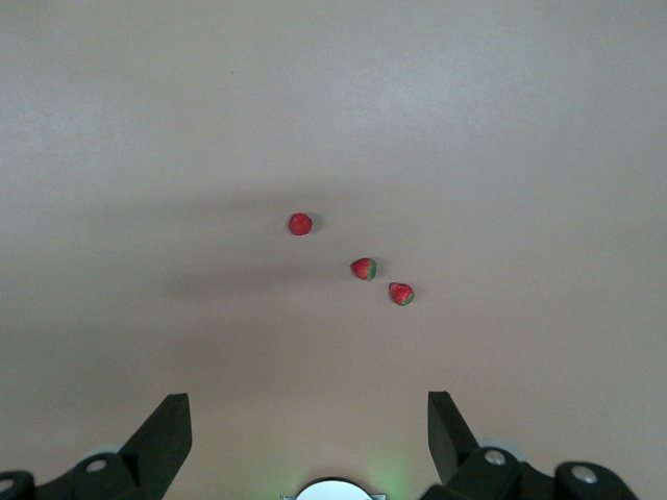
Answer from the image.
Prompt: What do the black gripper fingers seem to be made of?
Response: Plastic, it seems

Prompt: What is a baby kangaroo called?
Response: A joey

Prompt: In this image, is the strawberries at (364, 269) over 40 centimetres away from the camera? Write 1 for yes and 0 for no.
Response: 1

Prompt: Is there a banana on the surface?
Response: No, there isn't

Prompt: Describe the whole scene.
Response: Three small red items lie near the middle of a plain, pale surface, and at least two of them look like strawberries with green tops. Two dark gripper fingers reach in from the bottom corners, with a bright white rounded shape between them at the lower edge.

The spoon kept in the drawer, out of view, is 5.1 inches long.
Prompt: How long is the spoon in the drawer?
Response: 5.1 inches

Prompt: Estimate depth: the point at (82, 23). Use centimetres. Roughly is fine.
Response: Approx. 52 centimetres.

